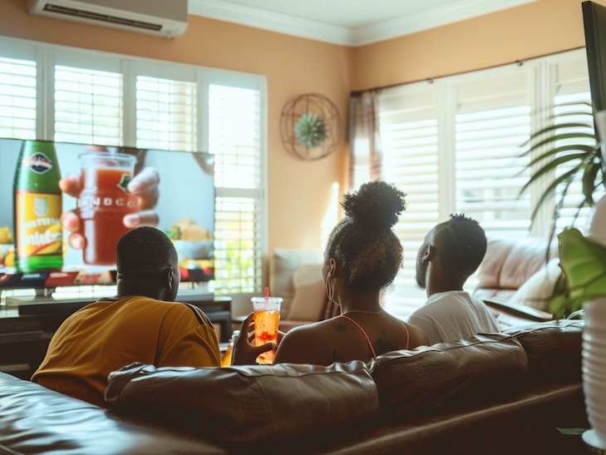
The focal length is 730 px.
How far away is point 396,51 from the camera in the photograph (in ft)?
20.4

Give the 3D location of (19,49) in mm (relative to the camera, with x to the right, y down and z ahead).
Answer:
(-1829, -1148, 4684)

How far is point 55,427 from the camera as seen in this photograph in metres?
1.15

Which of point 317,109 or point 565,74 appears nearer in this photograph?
point 565,74

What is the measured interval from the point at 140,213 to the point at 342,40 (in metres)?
2.59

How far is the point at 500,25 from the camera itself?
17.9 feet

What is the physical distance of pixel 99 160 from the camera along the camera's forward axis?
482 cm

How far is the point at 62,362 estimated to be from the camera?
1859 mm

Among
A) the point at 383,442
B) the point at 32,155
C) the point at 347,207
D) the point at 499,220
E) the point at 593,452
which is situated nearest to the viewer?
the point at 593,452

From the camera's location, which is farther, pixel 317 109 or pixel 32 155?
pixel 317 109

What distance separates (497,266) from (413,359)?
11.6ft

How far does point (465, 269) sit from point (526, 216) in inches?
120

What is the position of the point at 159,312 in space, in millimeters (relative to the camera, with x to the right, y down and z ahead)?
(-371, 218, 1872)

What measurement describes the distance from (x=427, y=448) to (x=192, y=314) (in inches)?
30.5

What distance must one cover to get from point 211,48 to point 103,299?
396 cm

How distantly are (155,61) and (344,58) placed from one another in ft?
6.38

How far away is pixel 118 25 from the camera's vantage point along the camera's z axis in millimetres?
5038

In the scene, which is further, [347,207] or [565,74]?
[565,74]

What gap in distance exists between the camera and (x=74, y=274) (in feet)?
15.4

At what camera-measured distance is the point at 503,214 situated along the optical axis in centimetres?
542

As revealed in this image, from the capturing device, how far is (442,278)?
238 cm

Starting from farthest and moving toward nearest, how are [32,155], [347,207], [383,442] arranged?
[32,155] > [347,207] > [383,442]

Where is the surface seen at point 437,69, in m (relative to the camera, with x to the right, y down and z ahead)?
(1.09, -1.28, 5.89)
